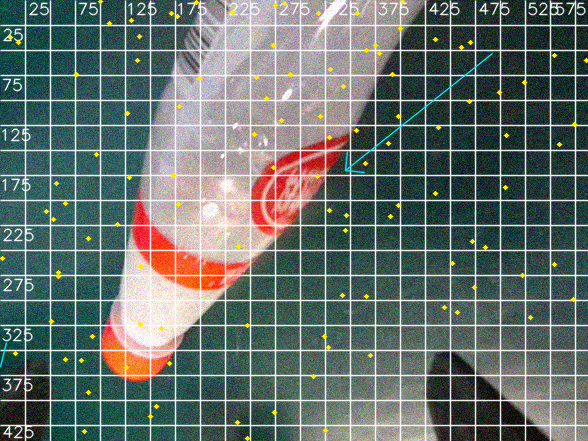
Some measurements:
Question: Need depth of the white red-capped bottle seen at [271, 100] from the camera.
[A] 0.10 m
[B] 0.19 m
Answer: [A] 0.10 m

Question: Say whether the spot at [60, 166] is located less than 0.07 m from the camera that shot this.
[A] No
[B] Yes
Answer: [A] No

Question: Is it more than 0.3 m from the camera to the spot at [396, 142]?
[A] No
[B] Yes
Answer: [A] No

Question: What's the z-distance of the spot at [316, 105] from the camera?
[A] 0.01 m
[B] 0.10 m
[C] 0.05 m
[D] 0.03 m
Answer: [B] 0.10 m

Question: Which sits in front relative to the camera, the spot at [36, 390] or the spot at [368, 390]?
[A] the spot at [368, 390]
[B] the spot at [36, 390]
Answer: [B] the spot at [36, 390]

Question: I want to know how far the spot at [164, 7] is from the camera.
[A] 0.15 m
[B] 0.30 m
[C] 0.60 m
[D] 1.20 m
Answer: [A] 0.15 m

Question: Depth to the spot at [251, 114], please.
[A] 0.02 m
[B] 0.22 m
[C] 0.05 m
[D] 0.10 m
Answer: [D] 0.10 m

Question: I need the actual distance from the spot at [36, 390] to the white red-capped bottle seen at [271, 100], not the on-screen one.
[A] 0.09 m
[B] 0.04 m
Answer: [A] 0.09 m

